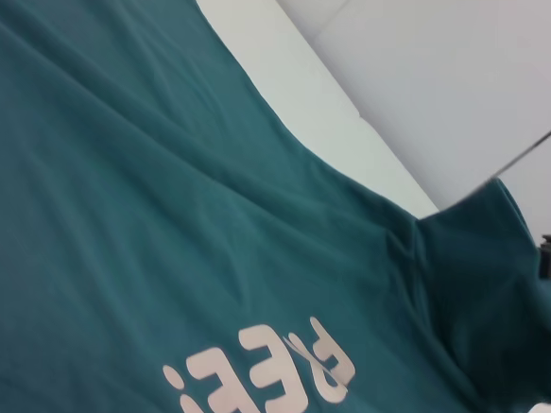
Range to the point at (243, 127)?
A: 0.780m
B: 0.530m
C: 1.687m
D: 1.147m
Answer: B
dist the shirt at (163, 205) to the point at (161, 217)?
Answer: 0.009m
Which is further off, the point at (50, 183) or the shirt at (163, 205)?
A: the shirt at (163, 205)
B: the point at (50, 183)
Answer: A
Estimate depth: the point at (161, 217).
A: 0.204m
B: 0.559m
C: 0.338m
Answer: C
Estimate how far from the lens the point at (51, 6) is.
A: 0.197m
B: 0.093m
C: 0.421m
Answer: C
For this image, determine the depth of the point at (530, 64).
A: 0.478m
B: 0.836m
Answer: B
